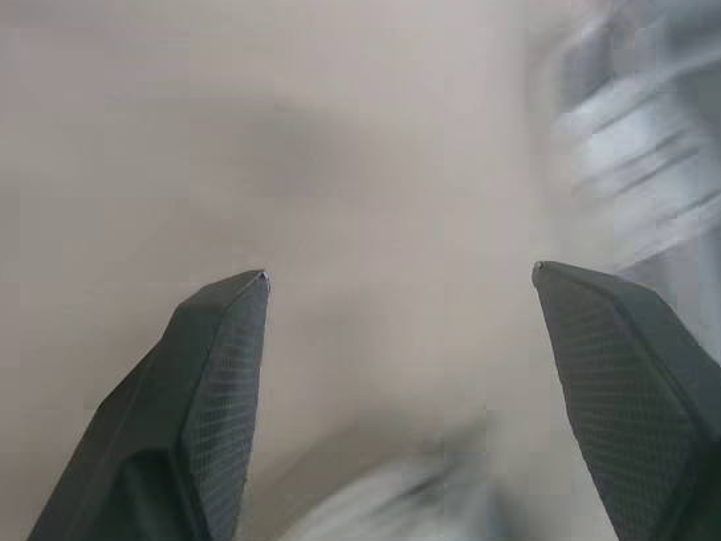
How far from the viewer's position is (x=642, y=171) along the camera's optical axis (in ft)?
1.040

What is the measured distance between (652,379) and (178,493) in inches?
2.33

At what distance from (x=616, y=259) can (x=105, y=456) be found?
0.340 m

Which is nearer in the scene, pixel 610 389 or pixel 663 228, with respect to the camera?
pixel 610 389

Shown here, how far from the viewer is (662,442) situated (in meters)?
0.063

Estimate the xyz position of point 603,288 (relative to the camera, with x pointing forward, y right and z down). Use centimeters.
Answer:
(7.8, 3.6, 0.3)

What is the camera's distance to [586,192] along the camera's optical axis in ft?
1.092

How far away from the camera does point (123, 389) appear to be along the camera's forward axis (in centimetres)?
6.5

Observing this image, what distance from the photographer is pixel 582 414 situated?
85mm

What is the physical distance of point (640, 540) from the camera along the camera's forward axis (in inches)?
2.70

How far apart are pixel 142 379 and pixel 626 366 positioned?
63 millimetres

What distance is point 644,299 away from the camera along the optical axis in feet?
0.246

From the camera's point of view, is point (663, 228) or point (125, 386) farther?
point (663, 228)

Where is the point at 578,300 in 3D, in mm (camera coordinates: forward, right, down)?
(85, 35, 5)

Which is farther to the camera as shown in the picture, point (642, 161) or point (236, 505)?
point (642, 161)

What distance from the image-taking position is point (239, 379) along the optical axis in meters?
0.082

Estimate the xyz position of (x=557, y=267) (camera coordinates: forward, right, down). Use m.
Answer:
(0.095, 0.036, -0.001)

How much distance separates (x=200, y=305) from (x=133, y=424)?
0.021 metres

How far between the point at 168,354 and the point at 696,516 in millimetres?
67

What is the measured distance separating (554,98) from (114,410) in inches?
13.06

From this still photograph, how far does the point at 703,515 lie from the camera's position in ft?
0.198
